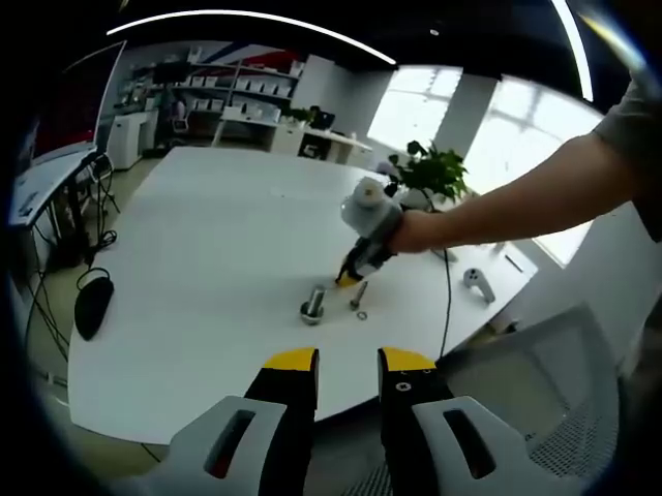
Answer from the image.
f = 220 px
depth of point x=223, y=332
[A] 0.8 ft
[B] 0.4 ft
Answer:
A
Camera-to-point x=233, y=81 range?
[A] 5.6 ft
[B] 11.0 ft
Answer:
B
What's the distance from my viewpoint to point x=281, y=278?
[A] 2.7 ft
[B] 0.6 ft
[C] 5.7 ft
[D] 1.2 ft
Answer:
D
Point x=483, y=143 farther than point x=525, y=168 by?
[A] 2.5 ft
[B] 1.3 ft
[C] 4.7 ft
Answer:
B
